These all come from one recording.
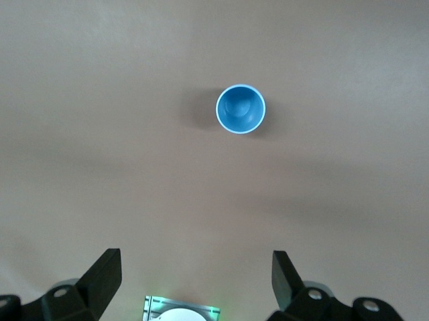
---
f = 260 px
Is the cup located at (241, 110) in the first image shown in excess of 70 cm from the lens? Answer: No.
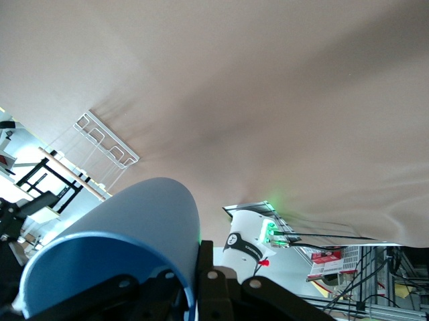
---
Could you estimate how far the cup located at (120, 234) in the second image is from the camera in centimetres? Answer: 10.4 cm.
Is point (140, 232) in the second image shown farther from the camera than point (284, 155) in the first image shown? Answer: No.
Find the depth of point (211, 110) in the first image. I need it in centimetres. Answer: 51.8 cm.
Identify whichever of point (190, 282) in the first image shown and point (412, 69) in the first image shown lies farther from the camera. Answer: Point (190, 282) in the first image shown.
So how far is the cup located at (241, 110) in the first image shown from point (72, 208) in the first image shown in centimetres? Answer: 44.0 cm.
